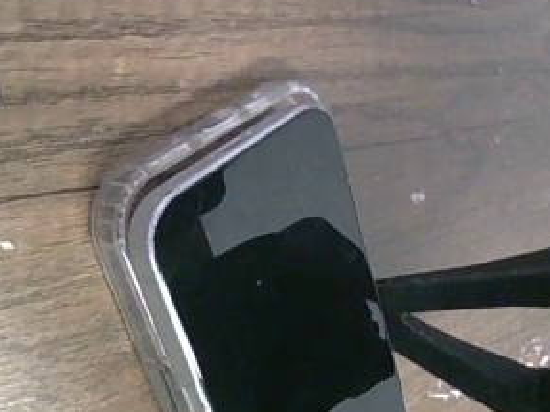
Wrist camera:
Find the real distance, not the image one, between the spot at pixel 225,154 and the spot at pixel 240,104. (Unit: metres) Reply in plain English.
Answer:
Measured in 3D, the distance from the spot at pixel 225,154 to the spot at pixel 240,104 is 0.023 metres.
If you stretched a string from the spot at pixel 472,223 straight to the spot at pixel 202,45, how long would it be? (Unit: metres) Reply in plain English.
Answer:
Measured in 3D, the distance from the spot at pixel 472,223 to the spot at pixel 202,45 is 0.151 metres.
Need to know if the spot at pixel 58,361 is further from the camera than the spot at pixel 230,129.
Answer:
no
